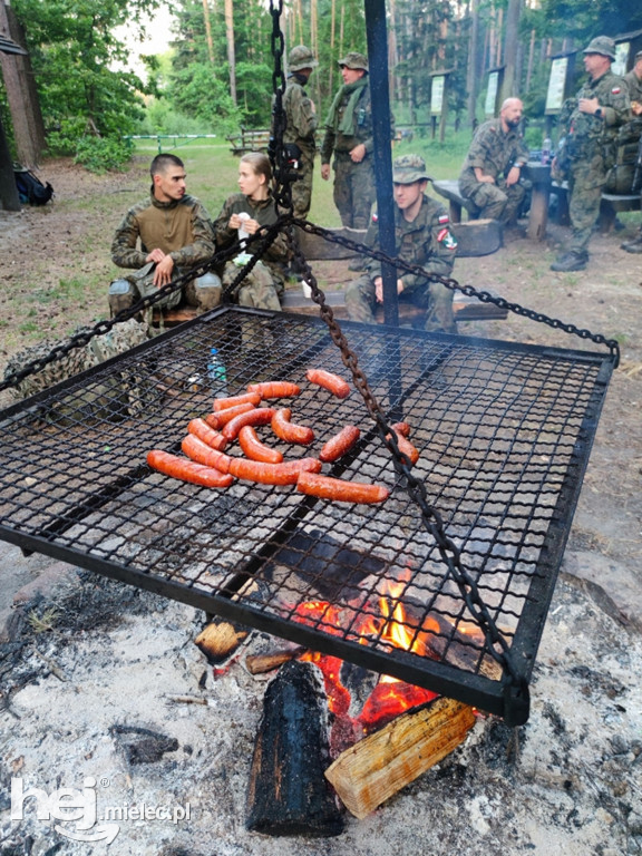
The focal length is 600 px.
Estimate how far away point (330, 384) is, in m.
2.992
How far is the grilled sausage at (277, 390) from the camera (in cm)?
301.4
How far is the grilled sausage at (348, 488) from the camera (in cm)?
221.1
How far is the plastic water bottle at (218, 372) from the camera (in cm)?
322.2
